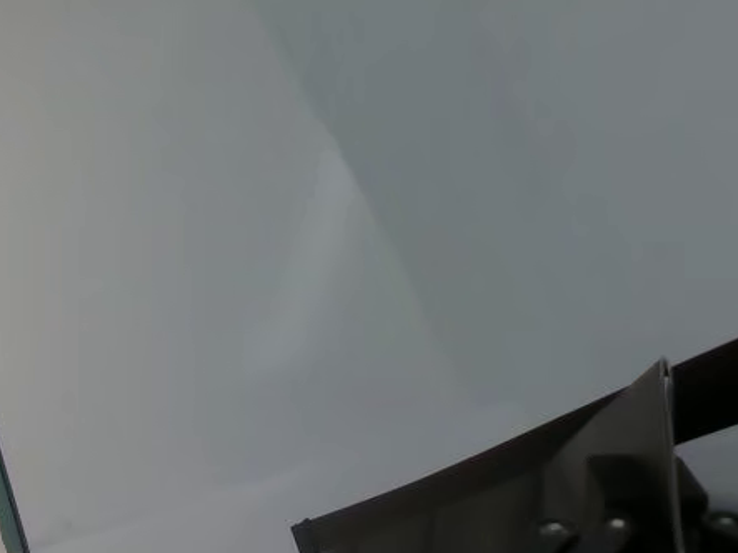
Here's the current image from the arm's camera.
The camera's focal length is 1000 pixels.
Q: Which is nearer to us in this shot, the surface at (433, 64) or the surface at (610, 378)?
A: surface at (610, 378)
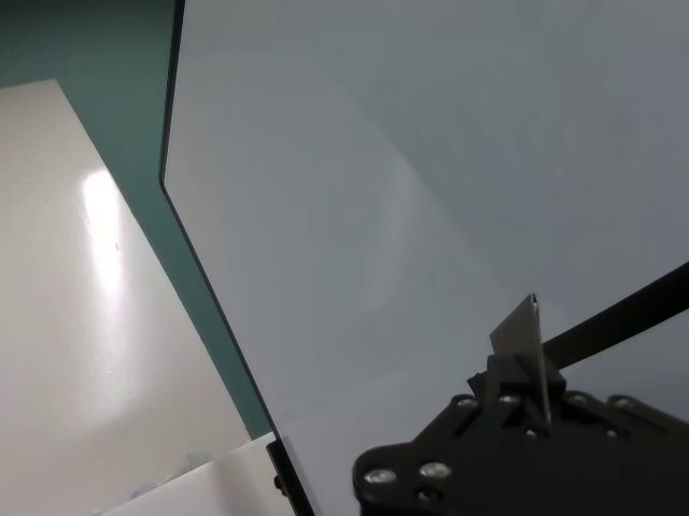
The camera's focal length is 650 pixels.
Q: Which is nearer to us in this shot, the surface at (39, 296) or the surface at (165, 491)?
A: surface at (165, 491)
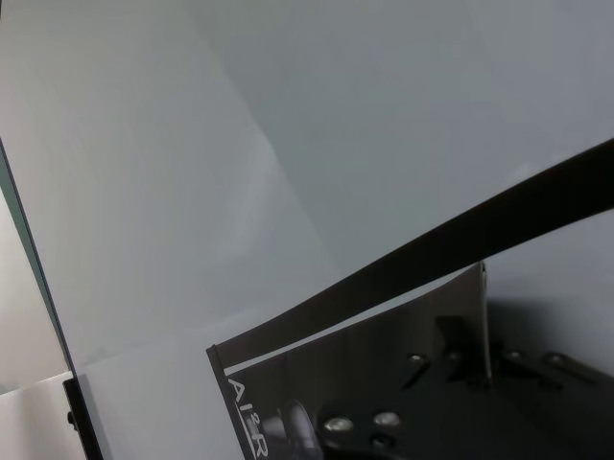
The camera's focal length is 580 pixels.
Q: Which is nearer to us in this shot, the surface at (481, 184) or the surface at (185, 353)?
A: surface at (481, 184)
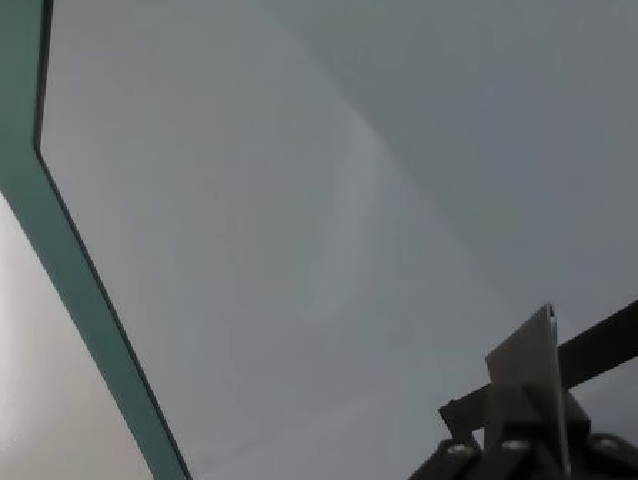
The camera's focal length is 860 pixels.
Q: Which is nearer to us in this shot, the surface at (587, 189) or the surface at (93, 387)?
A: surface at (587, 189)
